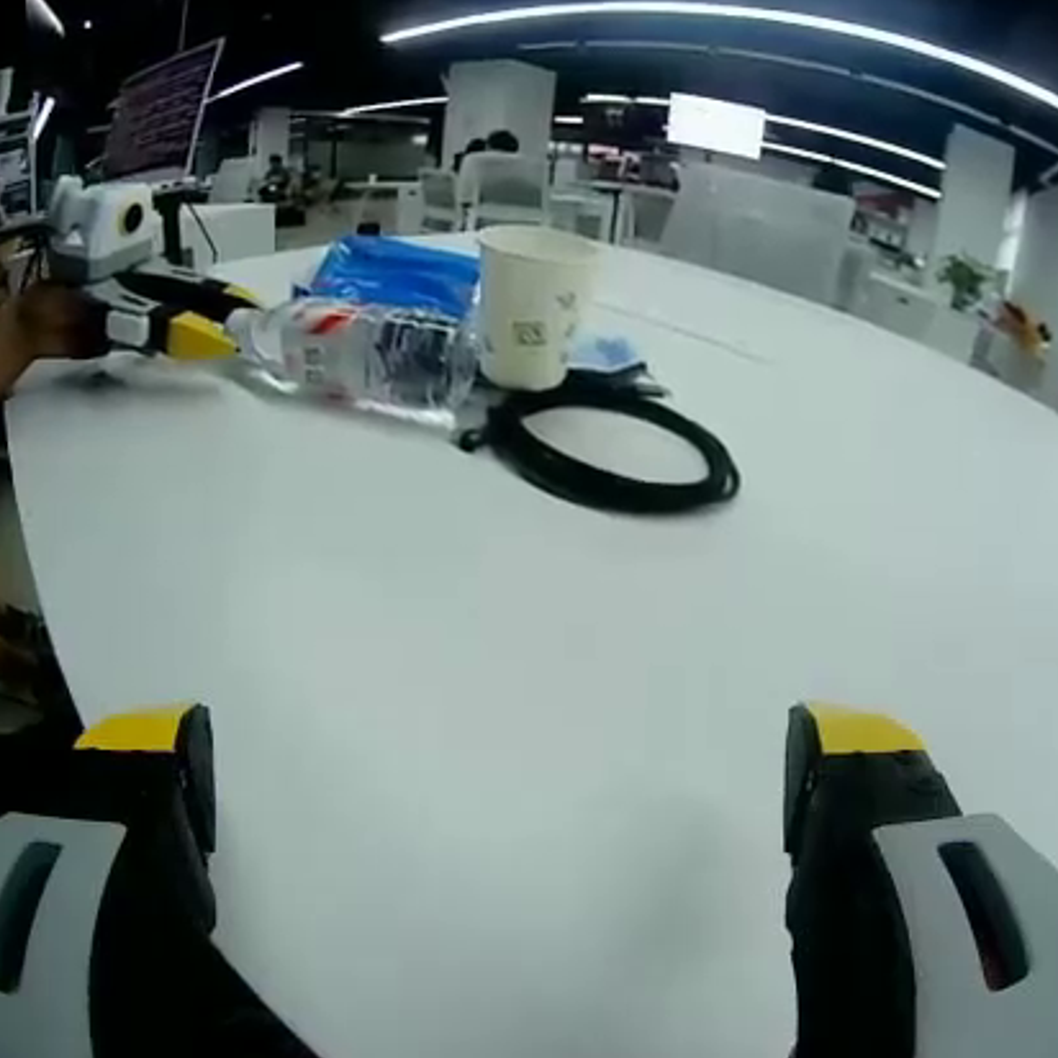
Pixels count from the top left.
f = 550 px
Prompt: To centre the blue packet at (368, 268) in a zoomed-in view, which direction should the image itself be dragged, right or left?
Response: right

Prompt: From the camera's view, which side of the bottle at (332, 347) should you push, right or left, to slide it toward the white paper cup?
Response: left

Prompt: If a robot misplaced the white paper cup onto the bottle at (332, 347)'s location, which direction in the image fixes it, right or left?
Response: right

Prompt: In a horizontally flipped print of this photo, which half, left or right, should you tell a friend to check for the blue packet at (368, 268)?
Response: right

